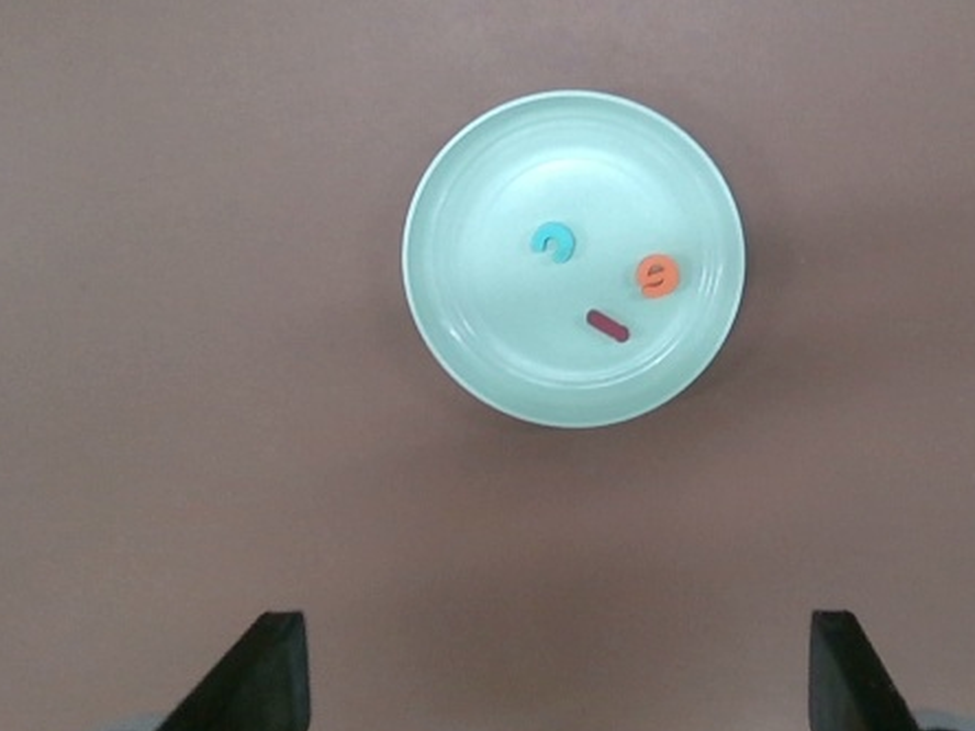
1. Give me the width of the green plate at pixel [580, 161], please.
Looks like 7.8 inches.
